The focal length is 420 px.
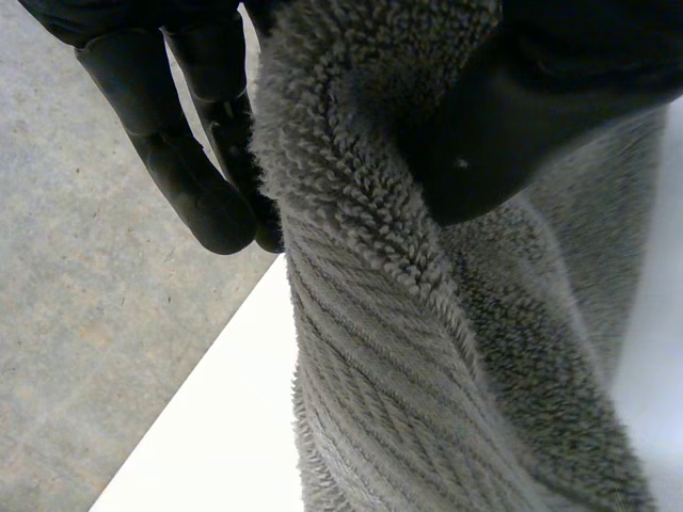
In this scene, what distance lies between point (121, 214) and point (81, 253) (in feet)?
0.255

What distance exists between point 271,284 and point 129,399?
0.275 meters

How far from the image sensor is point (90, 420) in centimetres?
60.6

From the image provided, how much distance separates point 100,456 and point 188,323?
0.224 meters

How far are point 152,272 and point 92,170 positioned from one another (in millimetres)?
172

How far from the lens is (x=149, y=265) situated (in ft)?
2.125

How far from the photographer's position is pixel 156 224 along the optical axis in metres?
0.653

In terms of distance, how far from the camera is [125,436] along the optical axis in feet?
2.061

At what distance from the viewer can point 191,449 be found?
0.492 metres

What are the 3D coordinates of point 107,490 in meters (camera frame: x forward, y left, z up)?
(0.599, 0.340, -0.334)

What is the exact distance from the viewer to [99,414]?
0.612 meters

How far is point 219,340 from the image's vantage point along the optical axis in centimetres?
67.4

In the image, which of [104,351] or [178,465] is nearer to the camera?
[178,465]

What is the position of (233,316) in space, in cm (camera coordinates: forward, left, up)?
(70.4, 18.4, -9.6)

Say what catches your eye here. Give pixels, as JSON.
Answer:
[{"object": "fluffy towel", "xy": [428, 352]}]

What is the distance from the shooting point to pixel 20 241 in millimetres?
568

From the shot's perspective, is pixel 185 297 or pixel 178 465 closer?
pixel 178 465

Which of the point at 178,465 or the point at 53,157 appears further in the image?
the point at 53,157
